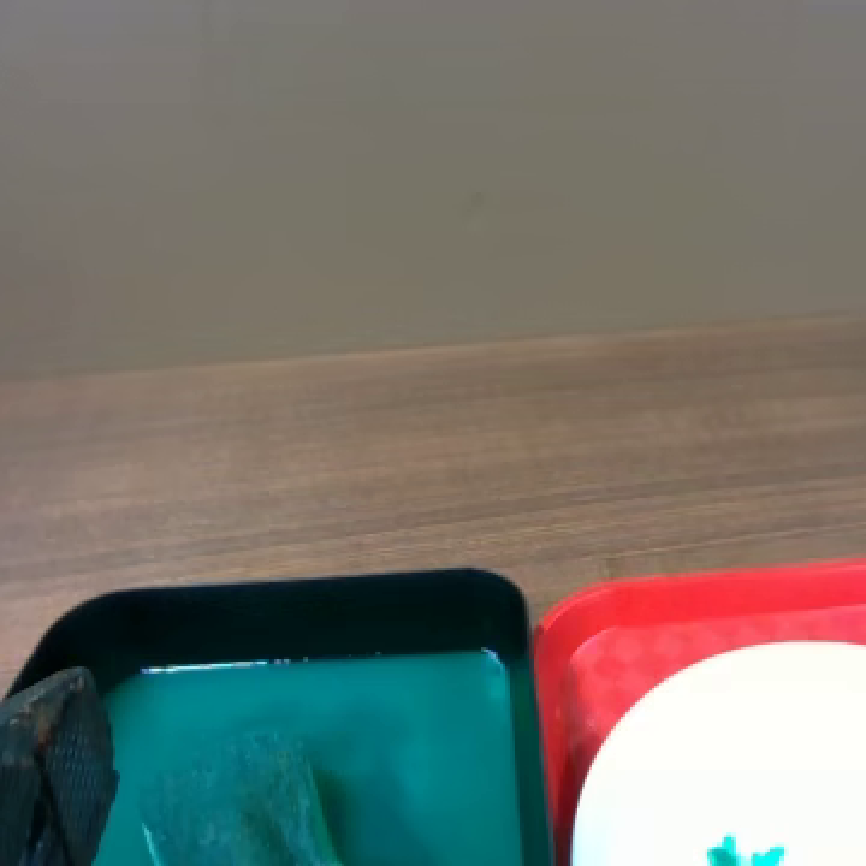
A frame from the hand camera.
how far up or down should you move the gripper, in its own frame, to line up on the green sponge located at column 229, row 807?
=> down: 157 mm
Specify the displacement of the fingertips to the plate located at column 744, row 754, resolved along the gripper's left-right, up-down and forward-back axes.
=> right: 86 mm, down: 150 mm, forward: 127 mm
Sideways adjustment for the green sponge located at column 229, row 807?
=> left: 92 mm
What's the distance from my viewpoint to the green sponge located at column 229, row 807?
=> around 263 mm
